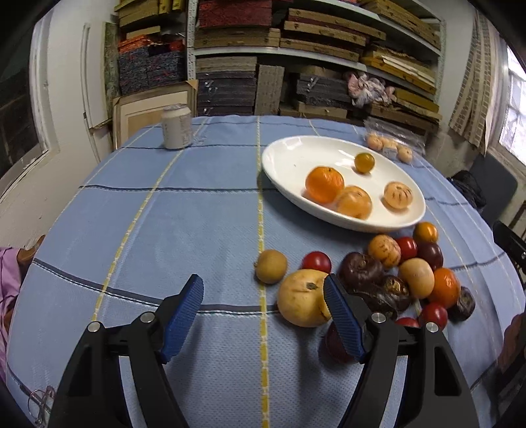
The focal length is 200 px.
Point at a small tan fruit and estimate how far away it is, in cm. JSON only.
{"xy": [271, 265], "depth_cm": 16.1}
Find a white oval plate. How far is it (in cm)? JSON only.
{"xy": [289, 159], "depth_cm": 32.0}
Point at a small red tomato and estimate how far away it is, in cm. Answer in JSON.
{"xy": [316, 260], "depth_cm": 16.4}
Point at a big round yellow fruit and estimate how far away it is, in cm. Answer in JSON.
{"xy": [302, 305], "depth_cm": 12.6}
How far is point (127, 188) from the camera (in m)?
0.262
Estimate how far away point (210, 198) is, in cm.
25.5
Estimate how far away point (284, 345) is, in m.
0.132
